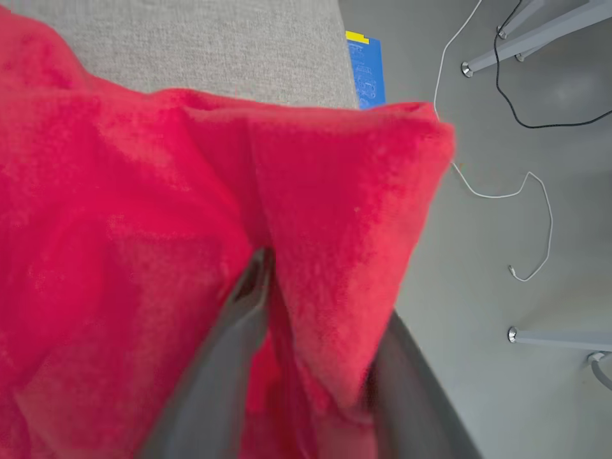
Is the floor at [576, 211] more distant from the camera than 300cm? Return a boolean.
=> False
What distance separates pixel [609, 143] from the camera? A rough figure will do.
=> Somewhere near 130cm.
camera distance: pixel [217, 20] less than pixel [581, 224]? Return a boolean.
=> True
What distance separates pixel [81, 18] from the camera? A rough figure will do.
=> I'd estimate 15cm.
